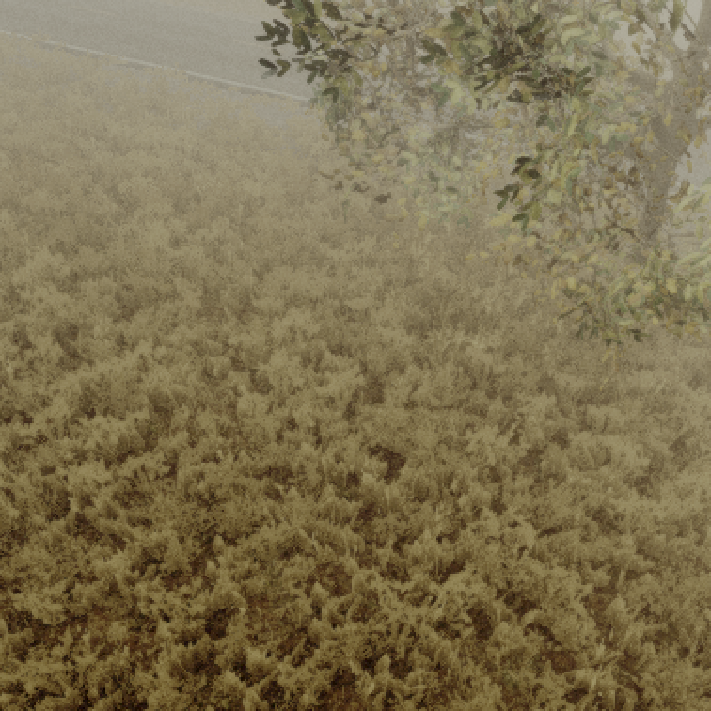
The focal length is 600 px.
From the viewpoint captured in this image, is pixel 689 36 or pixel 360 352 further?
pixel 360 352

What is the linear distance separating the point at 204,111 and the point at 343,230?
23.3ft

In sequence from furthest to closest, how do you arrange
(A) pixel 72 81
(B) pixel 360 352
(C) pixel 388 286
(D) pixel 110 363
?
(A) pixel 72 81
(C) pixel 388 286
(B) pixel 360 352
(D) pixel 110 363

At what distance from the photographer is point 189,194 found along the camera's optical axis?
11861mm

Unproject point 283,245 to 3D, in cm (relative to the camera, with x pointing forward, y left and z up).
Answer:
(1021, 109, 170)

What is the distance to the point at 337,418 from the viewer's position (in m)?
7.41

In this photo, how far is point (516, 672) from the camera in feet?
16.6

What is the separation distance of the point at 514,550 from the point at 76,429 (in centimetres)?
500

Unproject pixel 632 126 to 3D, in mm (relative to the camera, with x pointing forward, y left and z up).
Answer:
(4669, -2165, 1743)

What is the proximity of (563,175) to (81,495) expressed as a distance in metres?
5.43

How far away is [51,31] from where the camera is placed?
66.0ft

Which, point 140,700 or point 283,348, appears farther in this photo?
point 283,348

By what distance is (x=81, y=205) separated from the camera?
36.5ft

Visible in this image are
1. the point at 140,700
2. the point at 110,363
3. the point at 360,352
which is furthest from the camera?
the point at 360,352

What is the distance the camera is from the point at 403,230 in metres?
11.8

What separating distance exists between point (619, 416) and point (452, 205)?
11.6ft

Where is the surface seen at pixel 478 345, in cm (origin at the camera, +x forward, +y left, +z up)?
(833, -175, 11)

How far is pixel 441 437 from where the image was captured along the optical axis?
24.7 ft

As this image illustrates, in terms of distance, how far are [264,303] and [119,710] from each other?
18.3ft

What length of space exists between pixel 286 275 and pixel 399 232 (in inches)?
115

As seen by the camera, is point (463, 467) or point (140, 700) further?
point (463, 467)

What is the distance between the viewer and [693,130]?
28.5 feet

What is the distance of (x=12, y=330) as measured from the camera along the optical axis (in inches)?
333
